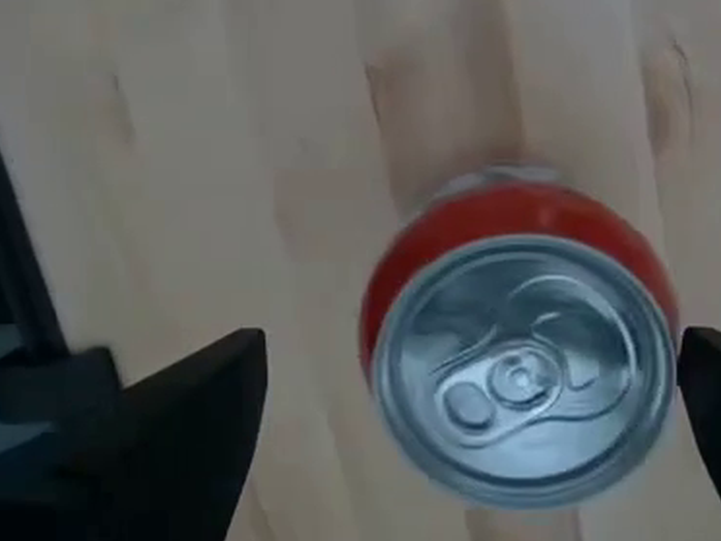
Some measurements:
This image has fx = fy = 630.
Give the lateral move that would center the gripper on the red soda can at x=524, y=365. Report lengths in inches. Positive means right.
+0.4
